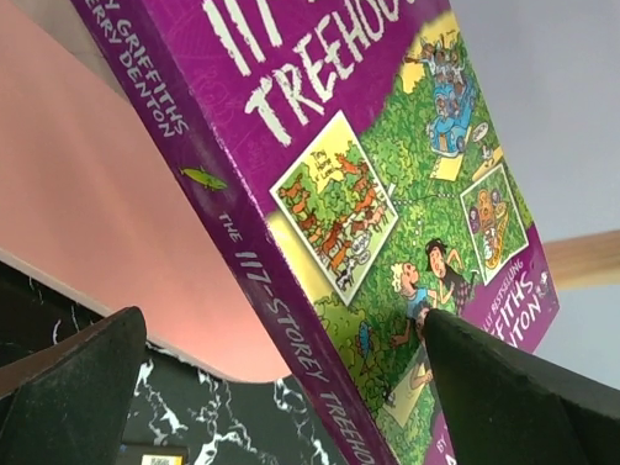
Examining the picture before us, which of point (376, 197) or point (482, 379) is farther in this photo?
point (376, 197)

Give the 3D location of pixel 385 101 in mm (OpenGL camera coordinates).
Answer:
(22, 39, -146)

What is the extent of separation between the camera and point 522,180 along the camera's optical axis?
0.429 m

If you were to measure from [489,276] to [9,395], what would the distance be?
0.158 metres

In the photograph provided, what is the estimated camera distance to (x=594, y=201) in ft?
1.325

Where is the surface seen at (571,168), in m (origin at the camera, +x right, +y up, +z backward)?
(0.216, 0.053, -0.405)

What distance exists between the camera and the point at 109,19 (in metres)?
0.100

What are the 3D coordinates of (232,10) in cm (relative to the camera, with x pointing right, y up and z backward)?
(-1.7, 5.0, -10.9)

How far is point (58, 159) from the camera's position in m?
0.262

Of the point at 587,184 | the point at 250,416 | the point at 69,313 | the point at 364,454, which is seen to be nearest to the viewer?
the point at 364,454

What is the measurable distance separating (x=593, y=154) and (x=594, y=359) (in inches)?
7.51

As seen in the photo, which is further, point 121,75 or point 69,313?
point 69,313

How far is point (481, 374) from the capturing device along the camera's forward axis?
10.7 centimetres

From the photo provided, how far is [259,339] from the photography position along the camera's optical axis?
34.8cm

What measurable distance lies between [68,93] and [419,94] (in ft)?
0.699

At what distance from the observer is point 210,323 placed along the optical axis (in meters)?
0.319

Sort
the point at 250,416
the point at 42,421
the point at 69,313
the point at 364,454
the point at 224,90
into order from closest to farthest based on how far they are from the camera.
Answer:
the point at 42,421 → the point at 224,90 → the point at 364,454 → the point at 69,313 → the point at 250,416

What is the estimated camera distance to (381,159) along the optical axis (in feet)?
0.467

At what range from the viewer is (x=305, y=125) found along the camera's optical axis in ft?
0.397

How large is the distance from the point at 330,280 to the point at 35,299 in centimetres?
21.4

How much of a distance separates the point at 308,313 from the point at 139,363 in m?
0.054

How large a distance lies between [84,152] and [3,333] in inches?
4.29

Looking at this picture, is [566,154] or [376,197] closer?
[376,197]
